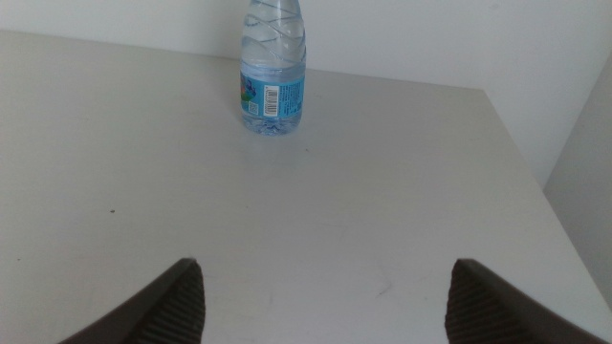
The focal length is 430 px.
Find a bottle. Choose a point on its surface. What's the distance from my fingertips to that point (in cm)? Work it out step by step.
Where the fingertips would meet: pixel (326, 290), depth ≈ 11.9 cm
Bottle: pixel (273, 66), depth ≈ 40.3 cm
Ahead = object depth − fingertip depth = 40.3 − 11.9 = 28.4 cm
Right of the fingertips ≈ -3.2 cm
Down from the fingertips ≈ -13.3 cm
Total distance = √(ahead² + right² + down²) = √(28.4² + (-3.2)² + (-13.3)²) = 31.5 cm
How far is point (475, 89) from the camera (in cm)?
60.3
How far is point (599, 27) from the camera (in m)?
0.533
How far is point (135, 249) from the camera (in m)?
0.306
